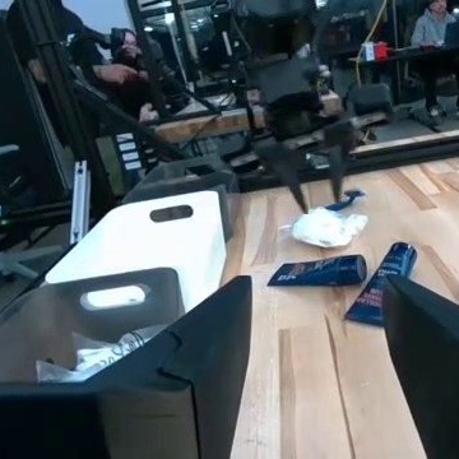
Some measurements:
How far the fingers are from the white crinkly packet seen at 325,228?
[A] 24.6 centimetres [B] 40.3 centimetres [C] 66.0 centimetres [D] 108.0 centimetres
[B]
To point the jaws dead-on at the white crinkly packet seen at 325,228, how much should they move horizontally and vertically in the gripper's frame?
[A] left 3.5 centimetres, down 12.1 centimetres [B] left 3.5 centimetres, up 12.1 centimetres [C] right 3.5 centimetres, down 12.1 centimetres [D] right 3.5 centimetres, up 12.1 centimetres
[C]
